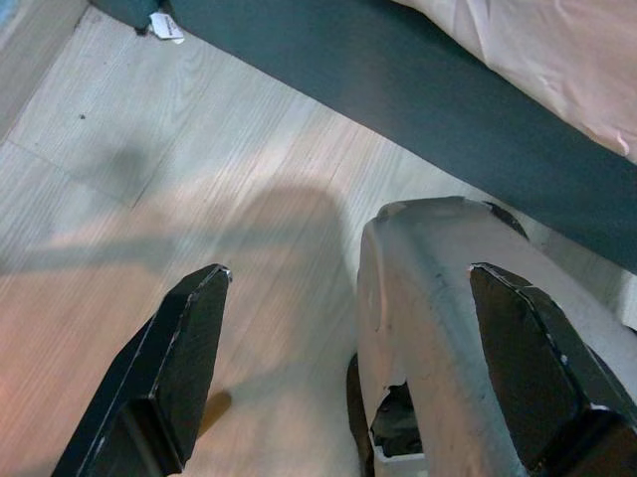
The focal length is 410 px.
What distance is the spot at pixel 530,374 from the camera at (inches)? It's roughly 3.1 inches from the lens.
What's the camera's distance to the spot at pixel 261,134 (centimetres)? Roughly 53.1 centimetres.
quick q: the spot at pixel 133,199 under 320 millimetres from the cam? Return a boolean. false
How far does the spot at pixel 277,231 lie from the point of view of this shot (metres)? Somewhere near 0.519 metres.
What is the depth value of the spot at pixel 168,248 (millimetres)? 504 millimetres.
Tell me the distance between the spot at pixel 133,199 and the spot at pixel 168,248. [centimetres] It comes to 7.7 centimetres.
